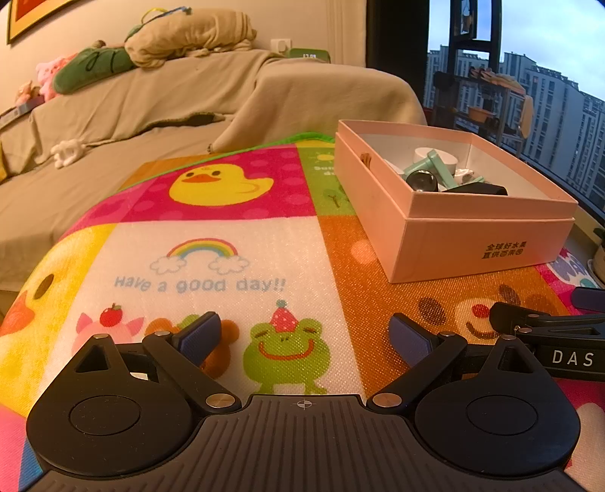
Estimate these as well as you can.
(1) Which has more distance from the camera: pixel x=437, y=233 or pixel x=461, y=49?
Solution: pixel x=461, y=49
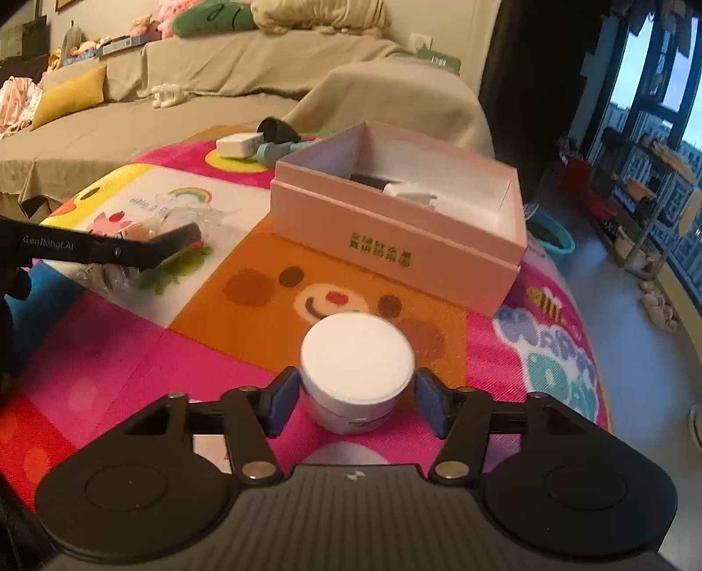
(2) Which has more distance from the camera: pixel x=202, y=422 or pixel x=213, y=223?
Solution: pixel x=213, y=223
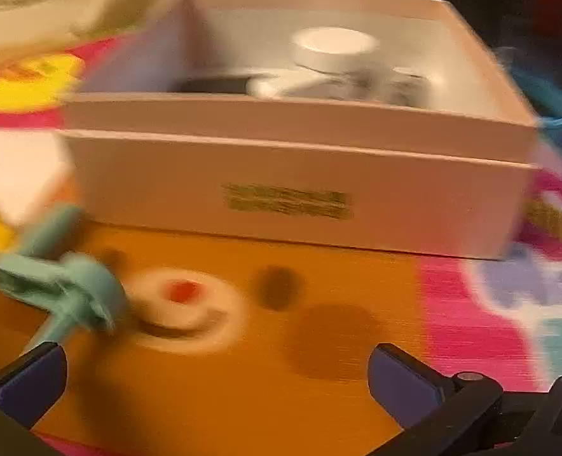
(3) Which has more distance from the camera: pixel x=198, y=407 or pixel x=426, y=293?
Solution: pixel x=426, y=293
